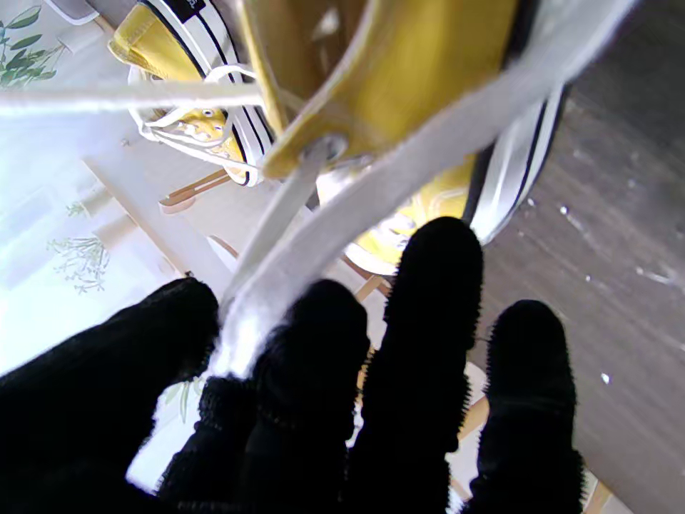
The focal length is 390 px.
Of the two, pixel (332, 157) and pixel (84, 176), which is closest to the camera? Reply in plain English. Comparing pixel (332, 157) with pixel (84, 176), the nearer to the camera is pixel (332, 157).
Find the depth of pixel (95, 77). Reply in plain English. The camera's distance to pixel (95, 77) comes out to 21.8 inches.
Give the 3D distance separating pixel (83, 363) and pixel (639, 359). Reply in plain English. A string stretched from pixel (83, 363) to pixel (639, 359) would measure 7.9 inches.
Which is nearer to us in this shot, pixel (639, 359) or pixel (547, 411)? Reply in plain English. Measured from the camera, the closer of pixel (639, 359) and pixel (547, 411) is pixel (547, 411).
